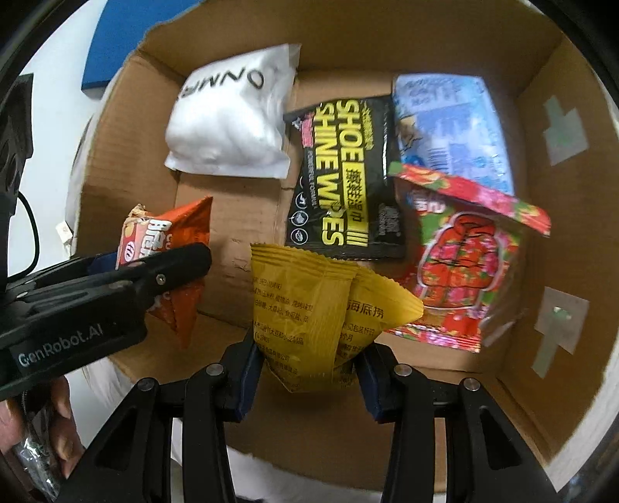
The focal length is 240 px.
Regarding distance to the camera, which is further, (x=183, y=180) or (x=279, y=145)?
(x=183, y=180)

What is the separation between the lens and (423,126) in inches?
4.54

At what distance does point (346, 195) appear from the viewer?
0.151 meters

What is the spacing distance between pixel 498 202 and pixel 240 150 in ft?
0.485

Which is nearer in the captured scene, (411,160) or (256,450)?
(256,450)

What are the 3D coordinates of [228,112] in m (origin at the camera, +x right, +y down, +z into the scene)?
(-0.051, -0.096, 0.124)

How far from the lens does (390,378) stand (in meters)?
0.072

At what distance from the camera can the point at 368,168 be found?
0.470 ft

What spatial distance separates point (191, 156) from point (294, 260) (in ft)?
0.445

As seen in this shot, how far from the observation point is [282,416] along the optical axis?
102 millimetres

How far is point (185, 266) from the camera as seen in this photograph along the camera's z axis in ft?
0.347

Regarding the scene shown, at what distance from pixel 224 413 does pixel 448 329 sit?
132 mm

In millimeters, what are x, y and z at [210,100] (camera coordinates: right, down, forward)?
(-66, -110, 124)

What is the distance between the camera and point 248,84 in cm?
11.9

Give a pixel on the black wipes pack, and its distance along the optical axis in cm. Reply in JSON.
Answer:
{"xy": [341, 178], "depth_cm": 15.0}

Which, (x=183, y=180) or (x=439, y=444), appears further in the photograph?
(x=183, y=180)

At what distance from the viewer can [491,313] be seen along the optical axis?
13.6 cm

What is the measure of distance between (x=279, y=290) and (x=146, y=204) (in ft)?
0.600
